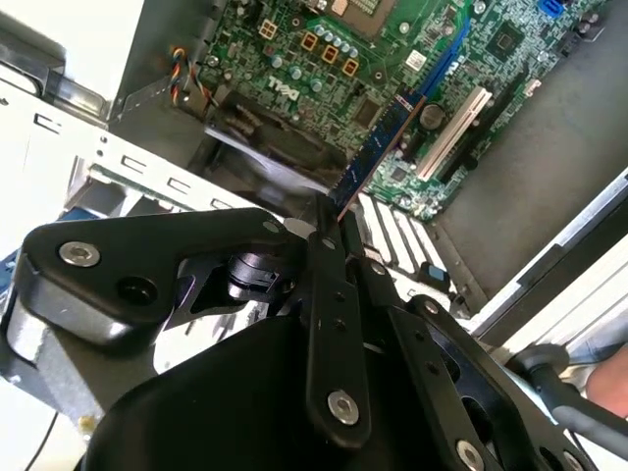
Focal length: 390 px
* **farther from viewpoint the point at [562, 316] vs the motherboard at [392, 60]:** the point at [562, 316]
* **farther object (the point at [277, 118] | the point at [246, 184]):** the point at [277, 118]
* **range to the point at [179, 117]:** 0.249 m
* **the point at [330, 193]/the point at [62, 254] closer to camera:** the point at [62, 254]
